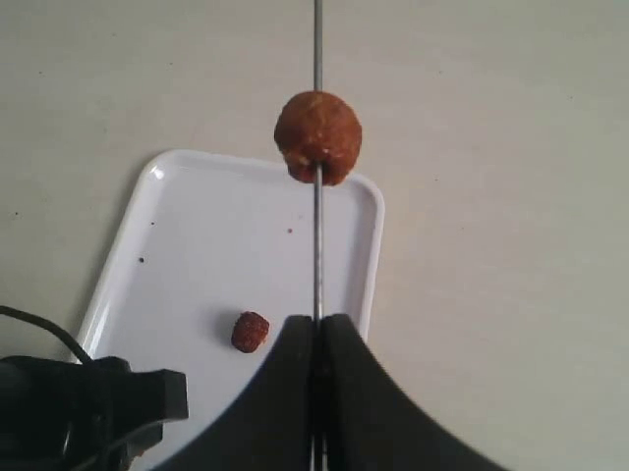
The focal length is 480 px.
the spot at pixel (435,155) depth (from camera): 385 mm
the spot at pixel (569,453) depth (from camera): 293 mm
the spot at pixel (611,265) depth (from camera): 339 mm
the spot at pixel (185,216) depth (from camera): 375 mm
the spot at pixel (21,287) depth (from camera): 360 mm
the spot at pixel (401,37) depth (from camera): 439 mm
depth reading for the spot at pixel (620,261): 340 mm
